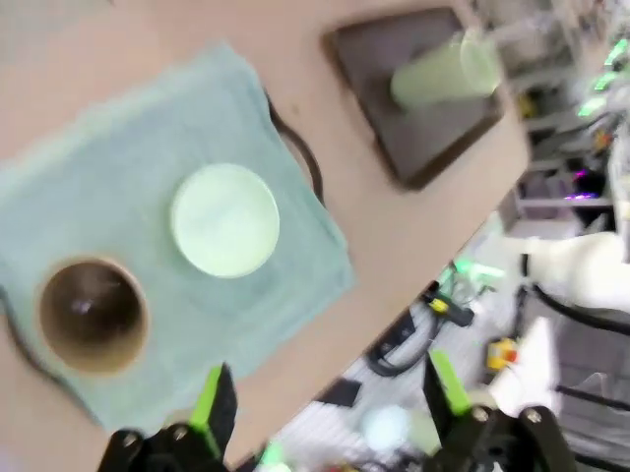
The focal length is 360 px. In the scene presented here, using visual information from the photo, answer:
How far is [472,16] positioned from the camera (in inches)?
26.58

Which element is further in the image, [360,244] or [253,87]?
[360,244]

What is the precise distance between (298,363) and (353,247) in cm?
18.3

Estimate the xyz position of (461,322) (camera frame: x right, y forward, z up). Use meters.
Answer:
(0.358, 0.808, -0.195)

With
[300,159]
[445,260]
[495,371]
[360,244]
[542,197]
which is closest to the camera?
[300,159]

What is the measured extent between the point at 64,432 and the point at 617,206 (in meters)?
2.490

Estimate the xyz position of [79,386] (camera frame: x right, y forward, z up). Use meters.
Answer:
(-0.268, 0.321, -0.165)

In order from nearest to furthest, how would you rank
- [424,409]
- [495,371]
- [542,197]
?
[424,409]
[495,371]
[542,197]

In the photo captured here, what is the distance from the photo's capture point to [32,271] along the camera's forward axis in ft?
0.990

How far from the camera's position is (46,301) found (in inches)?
8.40

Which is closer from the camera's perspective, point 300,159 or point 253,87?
point 253,87

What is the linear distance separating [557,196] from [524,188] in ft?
1.869

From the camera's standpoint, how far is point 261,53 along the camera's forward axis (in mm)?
428

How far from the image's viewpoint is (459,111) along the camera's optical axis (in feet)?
2.065

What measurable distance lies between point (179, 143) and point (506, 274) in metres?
0.780

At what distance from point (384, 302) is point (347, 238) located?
12.4 cm

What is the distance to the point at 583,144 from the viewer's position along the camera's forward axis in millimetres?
1633

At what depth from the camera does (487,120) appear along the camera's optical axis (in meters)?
0.673

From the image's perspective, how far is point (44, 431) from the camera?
0.305 metres

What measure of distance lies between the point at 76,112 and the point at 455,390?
427mm

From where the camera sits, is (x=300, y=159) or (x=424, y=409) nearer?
(x=300, y=159)

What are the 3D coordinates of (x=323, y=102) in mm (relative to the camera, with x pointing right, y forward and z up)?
(13, 479, 197)

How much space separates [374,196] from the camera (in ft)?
1.740
